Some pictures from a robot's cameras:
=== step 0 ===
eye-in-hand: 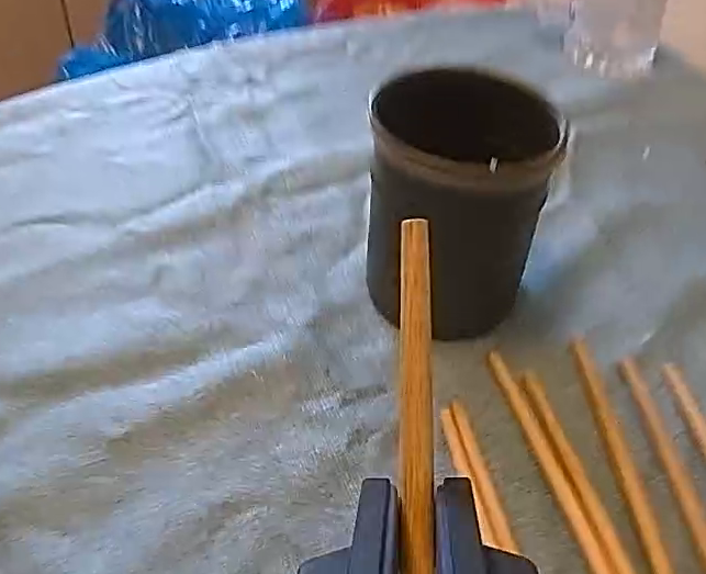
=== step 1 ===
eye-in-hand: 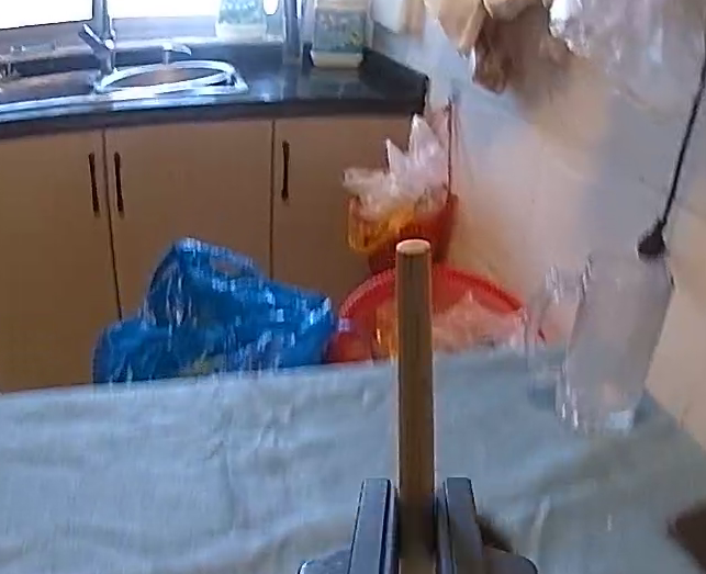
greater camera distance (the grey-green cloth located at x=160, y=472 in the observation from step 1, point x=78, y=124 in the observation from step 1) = point x=78, y=124 in the observation from step 1
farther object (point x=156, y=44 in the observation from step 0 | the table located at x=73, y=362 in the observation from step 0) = point x=156, y=44 in the observation from step 0
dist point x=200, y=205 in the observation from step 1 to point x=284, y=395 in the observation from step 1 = 93.4 centimeters
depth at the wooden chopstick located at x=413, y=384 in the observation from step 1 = 10.7 centimeters
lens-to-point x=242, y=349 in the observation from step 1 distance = 82.7 centimeters
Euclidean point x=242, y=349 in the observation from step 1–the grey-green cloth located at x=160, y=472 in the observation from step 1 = 33.2 centimeters
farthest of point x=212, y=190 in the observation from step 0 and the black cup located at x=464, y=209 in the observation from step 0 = point x=212, y=190 in the observation from step 0
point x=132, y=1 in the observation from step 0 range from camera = 84.3 centimeters
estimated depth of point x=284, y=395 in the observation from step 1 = 60.5 centimeters
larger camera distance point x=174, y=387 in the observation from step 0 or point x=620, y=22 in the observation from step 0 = point x=620, y=22 in the observation from step 0
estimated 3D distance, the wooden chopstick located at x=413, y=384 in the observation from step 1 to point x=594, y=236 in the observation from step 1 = 88.1 centimeters
